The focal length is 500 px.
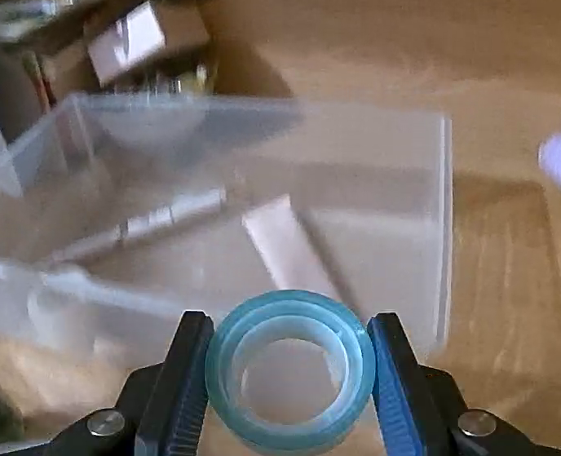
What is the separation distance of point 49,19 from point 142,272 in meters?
0.202

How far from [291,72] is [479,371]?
27.7cm

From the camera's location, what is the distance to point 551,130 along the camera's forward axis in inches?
13.55

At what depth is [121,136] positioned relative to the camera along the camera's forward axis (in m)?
0.338

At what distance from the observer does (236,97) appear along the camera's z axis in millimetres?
432

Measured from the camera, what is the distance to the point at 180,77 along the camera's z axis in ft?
1.214

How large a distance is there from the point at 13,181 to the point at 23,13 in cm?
15.0

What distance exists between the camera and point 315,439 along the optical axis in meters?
0.099

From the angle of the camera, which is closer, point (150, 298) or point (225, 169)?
point (150, 298)

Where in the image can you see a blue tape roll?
(288, 371)

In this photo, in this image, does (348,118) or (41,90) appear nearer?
(348,118)

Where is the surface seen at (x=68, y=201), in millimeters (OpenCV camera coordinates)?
(-150, -18, 334)

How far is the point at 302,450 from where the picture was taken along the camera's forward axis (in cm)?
10.1

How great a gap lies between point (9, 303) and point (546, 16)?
0.377 meters

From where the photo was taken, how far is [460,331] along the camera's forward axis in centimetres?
24.7

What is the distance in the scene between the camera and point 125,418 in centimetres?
8.0

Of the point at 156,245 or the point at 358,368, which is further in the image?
the point at 156,245

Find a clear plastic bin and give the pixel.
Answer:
(377, 227)

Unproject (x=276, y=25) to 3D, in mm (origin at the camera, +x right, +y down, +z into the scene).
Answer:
(-4, -160, 377)
